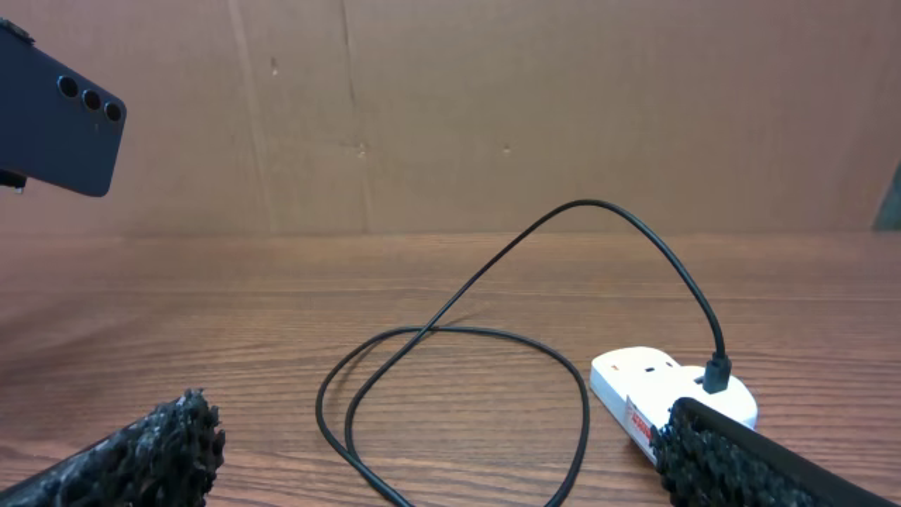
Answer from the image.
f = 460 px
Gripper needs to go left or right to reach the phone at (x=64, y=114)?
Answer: Relative to the end effector, the phone at (x=64, y=114) falls on the left.
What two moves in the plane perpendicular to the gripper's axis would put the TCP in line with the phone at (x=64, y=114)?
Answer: The alignment correction needed for the phone at (x=64, y=114) in gripper coordinates is 0.249m left and 0.030m up.
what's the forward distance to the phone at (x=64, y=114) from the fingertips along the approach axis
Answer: In the gripper's forward direction, the gap from the tips to the phone at (x=64, y=114) measures 0.230m.
